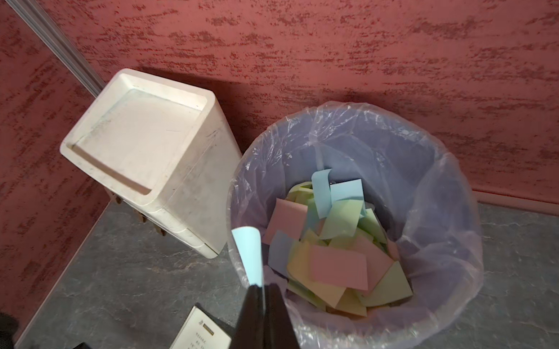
Prompt: How much is the distance from the lined bin at pixel (443, 181) to the surface at (98, 111), in cm? Leave out the unit.
Response: 57.7

Prompt: Could you check which is nearer to the camera, the lined bin at pixel (443, 181) or the surface at (514, 218)?
Response: lined bin at pixel (443, 181)

Prompt: Along the viewing direction, how far away is the surface at (28, 200), in cm? Leave out the unit.
Response: 52.2

Prompt: Checking: how far is the surface at (28, 200) from the surface at (514, 218), in cm? Leave out the unit.
Response: 101.7

Prompt: Which one is closer to the lens, the surface at (98, 111) or the surface at (470, 210), in this image?
Response: surface at (470, 210)

